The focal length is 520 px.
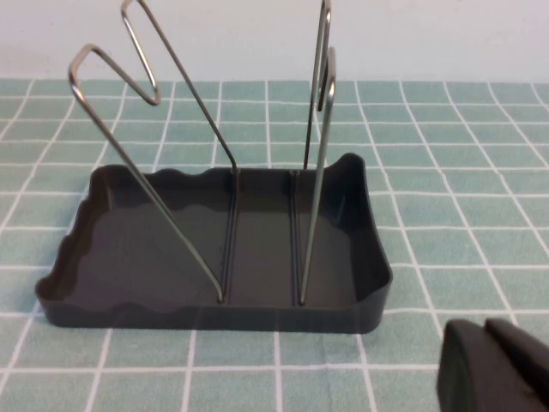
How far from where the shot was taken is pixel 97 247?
37.5 cm

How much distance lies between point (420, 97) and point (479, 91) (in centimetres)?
7.4

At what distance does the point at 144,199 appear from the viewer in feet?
1.37

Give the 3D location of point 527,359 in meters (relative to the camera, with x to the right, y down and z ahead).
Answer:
(0.046, 0.026, 0.095)

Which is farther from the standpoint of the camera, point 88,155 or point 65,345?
point 88,155

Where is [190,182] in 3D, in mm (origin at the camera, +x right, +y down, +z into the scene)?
(-66, -28, 422)

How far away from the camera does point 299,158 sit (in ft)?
1.57

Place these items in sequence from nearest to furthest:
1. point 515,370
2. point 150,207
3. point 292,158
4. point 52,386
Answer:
1. point 515,370
2. point 52,386
3. point 150,207
4. point 292,158

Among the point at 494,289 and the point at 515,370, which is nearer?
the point at 515,370

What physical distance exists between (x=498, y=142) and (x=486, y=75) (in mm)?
135

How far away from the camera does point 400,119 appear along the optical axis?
541 mm

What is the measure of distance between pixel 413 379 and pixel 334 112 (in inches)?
12.45

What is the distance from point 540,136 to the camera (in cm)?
52.9

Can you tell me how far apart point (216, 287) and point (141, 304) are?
4.9 centimetres

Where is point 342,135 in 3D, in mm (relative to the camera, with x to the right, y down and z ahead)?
(69, -81, 514)

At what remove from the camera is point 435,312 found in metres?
0.35

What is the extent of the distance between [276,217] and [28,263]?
18.0 cm

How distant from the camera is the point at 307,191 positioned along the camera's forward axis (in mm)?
429

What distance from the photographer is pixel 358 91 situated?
58.4 cm

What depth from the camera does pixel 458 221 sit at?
0.42 m

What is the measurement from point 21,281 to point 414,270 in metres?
0.27

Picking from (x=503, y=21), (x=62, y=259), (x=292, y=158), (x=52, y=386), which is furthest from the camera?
(x=503, y=21)

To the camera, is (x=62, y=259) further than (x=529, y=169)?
No
